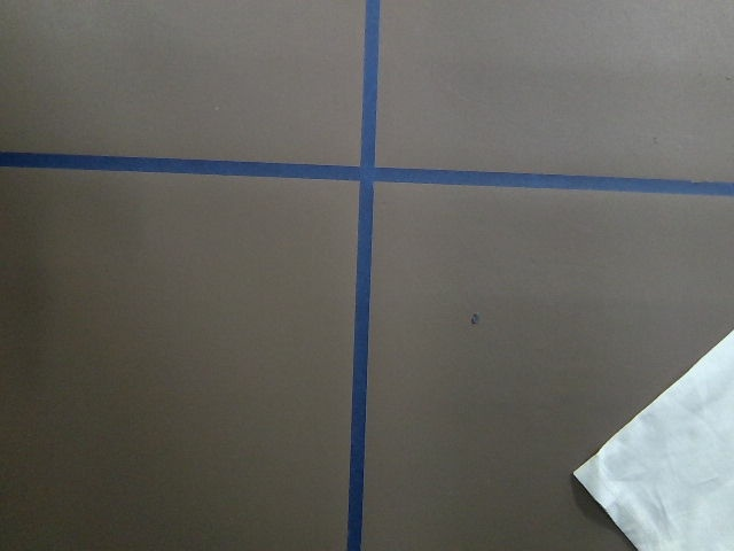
### Compute the depth of the spot at pixel (313, 472) in camera coordinates. Reply in plain English.
Close to 0.371 metres.

### Not the pixel distance, the real one: how far is the spot at pixel (481, 319) from the spot at pixel (446, 31)? Reply in plain English.
~0.204 metres

### How far away from the viewer does the spot at pixel (415, 96) sit? Reply in plain English.
Approximately 0.373 metres.

### distance from camera to the spot at pixel (446, 31)? Reply in plain English.
About 0.374 metres from the camera.

### The spot at pixel (232, 47) is how far from the camera? Reply in plain English.
Approximately 0.369 metres.

### Checking: how far is the spot at pixel (481, 319) from my camera right now? Reply in plain English.
0.375 metres or so.

